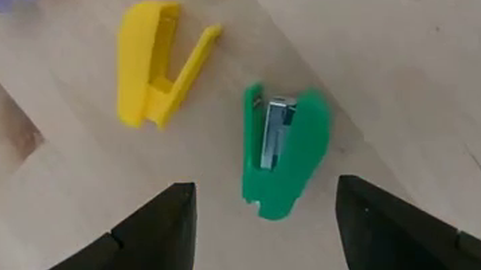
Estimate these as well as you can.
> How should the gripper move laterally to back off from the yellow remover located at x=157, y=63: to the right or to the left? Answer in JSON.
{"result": "right"}
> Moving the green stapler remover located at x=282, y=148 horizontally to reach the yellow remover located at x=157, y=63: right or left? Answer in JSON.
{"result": "left"}
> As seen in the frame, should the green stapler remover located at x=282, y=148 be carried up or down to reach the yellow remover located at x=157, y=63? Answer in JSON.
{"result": "up"}
